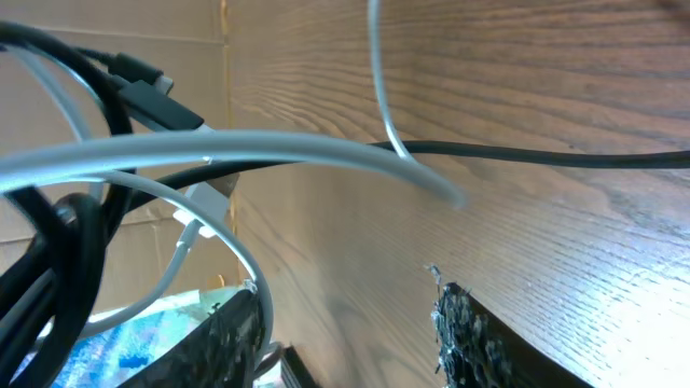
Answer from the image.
camera-nearest of the surface at (399, 316) and the surface at (474, 235)	surface at (474, 235)
the surface at (22, 118) camera distance (mm)	616
nearest to cam (the surface at (168, 205)|the surface at (480, 251))	surface at (480, 251)
the surface at (362, 225) depth from viewpoint (mm)	355
the surface at (428, 37) depth from viewpoint (mm)	247
straight-line distance the surface at (474, 235) to the surface at (22, 118) (mm)	778
